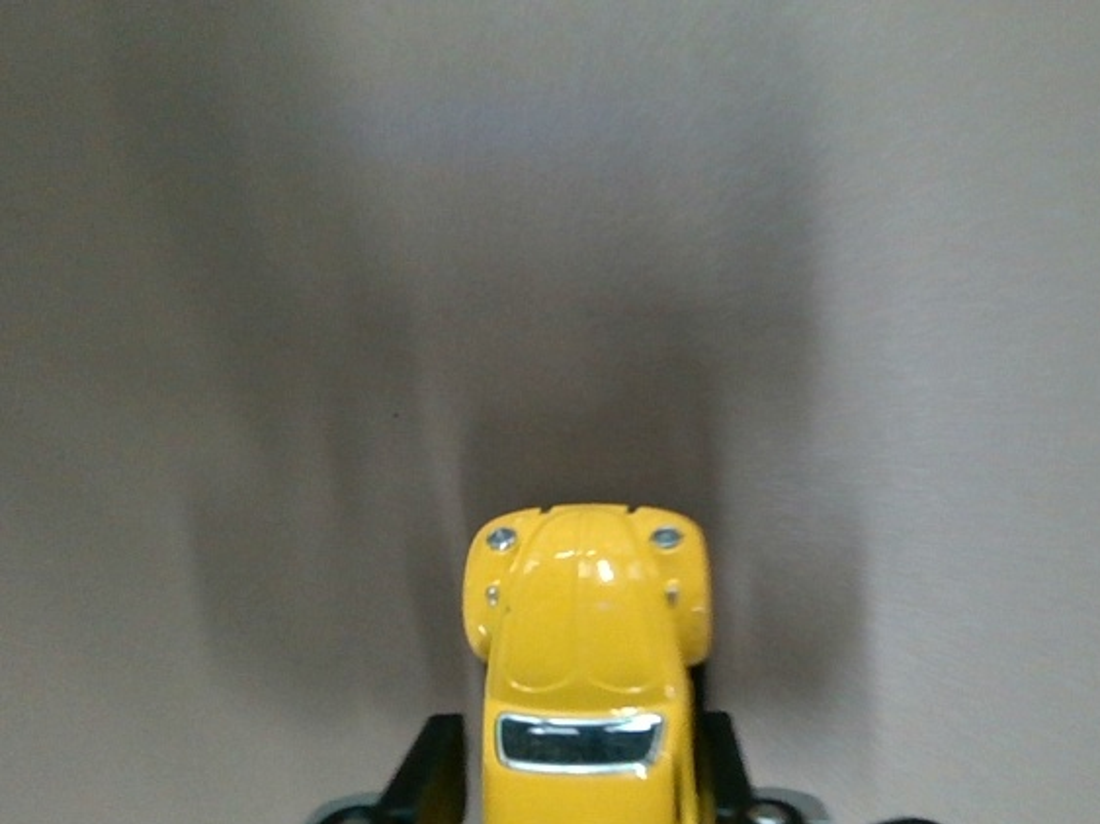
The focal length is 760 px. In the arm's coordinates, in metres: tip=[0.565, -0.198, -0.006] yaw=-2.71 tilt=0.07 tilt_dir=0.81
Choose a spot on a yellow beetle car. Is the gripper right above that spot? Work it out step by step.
Yellow beetle car: pixel (587, 686)
Where the gripper would land: (580, 746)
Gap right in the picture ≈ 0.005 m
Gap up in the picture ≈ 0.025 m
Picture right, in the arm's axes = (cos(yaw), sin(yaw)) = (cos(-2.71), sin(-2.71)) = (-0.908, -0.418)
Picture up, in the arm's axes = (-sin(yaw), cos(yaw)) = (0.418, -0.908)
Move = gap right × picture right + gap up × picture up = 0.005 × (-0.908, -0.418) + 0.025 × (0.418, -0.908) = (0.006, -0.025) m
Goal = tip + move = (0.565, -0.198) + (0.006, -0.025) = (0.571, -0.223) m
Length of the move = √(0.006² + (-0.025)²) = 0.026 m
Lined up (within 0.02 m)? 0.026 ≥ 0.02, so no
